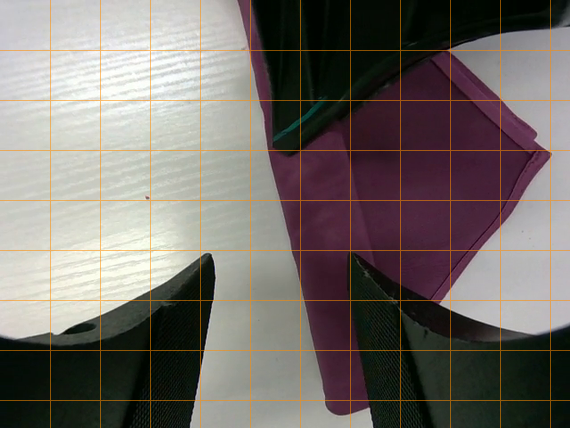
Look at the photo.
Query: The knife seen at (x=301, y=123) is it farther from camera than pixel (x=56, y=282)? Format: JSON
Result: {"estimate": false}
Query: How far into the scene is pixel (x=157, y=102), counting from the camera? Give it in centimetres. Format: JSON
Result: {"estimate_cm": 18.5}
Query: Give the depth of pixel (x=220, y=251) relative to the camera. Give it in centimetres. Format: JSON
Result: {"estimate_cm": 19.8}
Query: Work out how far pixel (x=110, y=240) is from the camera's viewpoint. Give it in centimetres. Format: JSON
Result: {"estimate_cm": 18.8}
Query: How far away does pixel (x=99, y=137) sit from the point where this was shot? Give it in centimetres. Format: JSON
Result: {"estimate_cm": 18.2}
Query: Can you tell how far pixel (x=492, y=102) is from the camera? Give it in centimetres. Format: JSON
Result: {"estimate_cm": 21.2}
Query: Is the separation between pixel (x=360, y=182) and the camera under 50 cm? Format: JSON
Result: {"estimate": true}
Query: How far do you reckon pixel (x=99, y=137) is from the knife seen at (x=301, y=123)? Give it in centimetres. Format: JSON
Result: {"estimate_cm": 10.8}
